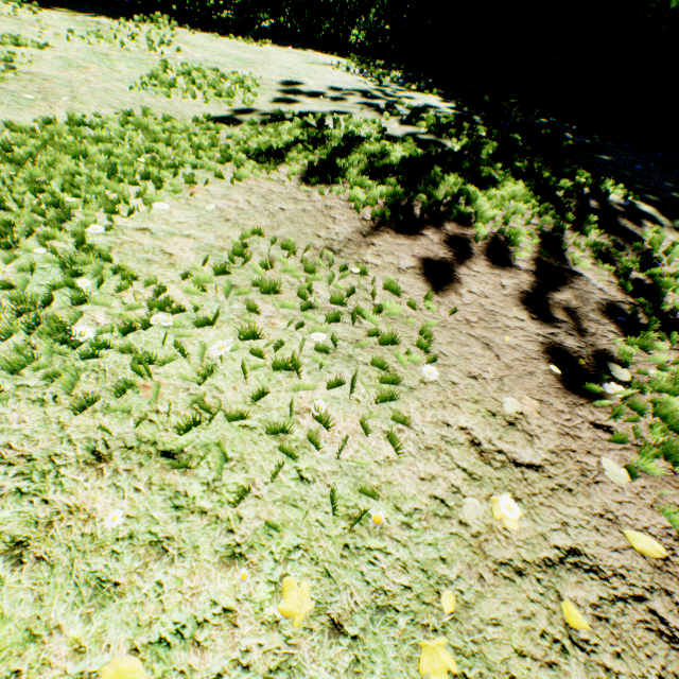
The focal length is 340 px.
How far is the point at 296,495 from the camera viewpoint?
1.18m

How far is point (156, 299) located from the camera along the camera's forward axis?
1615mm

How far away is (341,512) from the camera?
1158 mm

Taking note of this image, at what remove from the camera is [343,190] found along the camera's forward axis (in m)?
3.03

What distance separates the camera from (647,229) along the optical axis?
3.45 m

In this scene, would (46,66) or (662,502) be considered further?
(46,66)

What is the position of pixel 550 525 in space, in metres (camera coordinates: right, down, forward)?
(0.75, 0.66, 1.21)

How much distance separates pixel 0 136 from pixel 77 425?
2.98 metres

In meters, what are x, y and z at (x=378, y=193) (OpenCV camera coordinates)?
(0.35, -1.31, 3.04)

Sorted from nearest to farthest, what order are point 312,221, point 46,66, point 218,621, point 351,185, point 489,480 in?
point 218,621, point 489,480, point 312,221, point 351,185, point 46,66

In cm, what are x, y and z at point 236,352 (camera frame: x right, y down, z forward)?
(-48, 6, 157)

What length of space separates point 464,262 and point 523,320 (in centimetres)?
67

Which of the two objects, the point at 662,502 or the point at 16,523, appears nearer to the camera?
the point at 16,523

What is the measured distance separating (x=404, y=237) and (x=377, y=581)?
2.32 meters

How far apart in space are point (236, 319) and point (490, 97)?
8.98 m

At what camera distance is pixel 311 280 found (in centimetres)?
197

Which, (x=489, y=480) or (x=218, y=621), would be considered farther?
(x=489, y=480)

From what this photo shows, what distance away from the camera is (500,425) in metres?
1.47

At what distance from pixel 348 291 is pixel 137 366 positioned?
1.08m

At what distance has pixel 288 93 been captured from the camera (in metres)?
5.17

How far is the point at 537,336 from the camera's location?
2043 mm

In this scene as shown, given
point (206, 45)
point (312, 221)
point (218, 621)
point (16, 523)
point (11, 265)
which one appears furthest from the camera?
point (206, 45)

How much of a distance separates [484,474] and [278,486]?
781 mm
